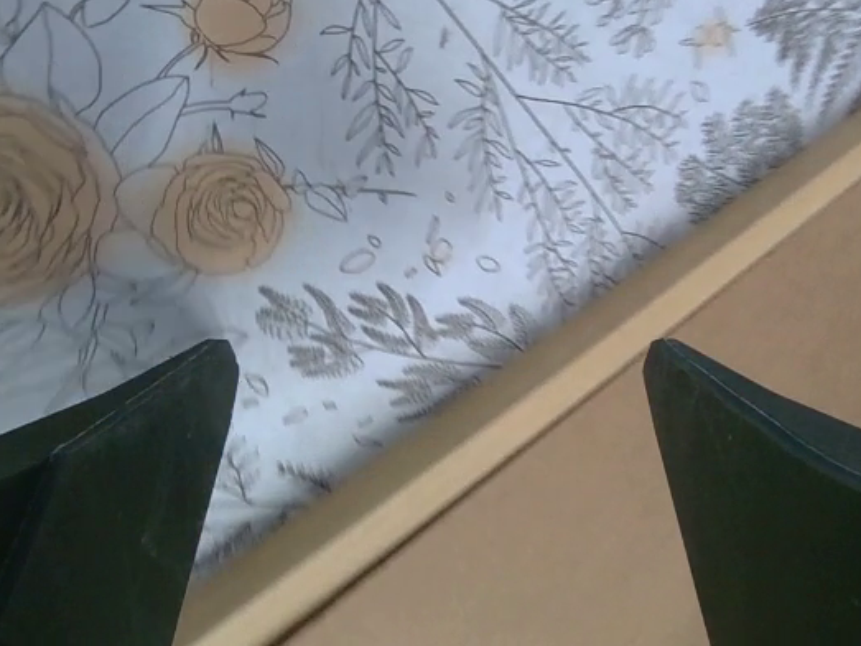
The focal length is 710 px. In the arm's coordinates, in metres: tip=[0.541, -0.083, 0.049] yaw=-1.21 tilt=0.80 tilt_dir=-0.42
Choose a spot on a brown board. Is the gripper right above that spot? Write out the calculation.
Brown board: at (506, 514)
Where the gripper would land: (373, 301)
Error right in the image ≈ 0.034 m
Error up in the image ≈ -0.072 m
Image right, in the arm's axes = (cos(yaw), sin(yaw)) = (cos(-1.21), sin(-1.21)) = (0.353, -0.936)
Image up, in the arm's axes = (-sin(yaw), cos(yaw)) = (0.936, 0.353)
Move = error right * image right + error up * image up = 0.034 * (0.353, -0.936) + (-0.072) * (0.936, 0.353) = (-0.055, -0.057) m
Target = tip + move = (0.541, -0.083) + (-0.055, -0.057) = (0.486, -0.140) m
Length of the move = sqrt((-0.055)^2 + (-0.057)^2) = 0.079 m
Lined up (within 0.02 m)? 0.079 >= 0.02, so no
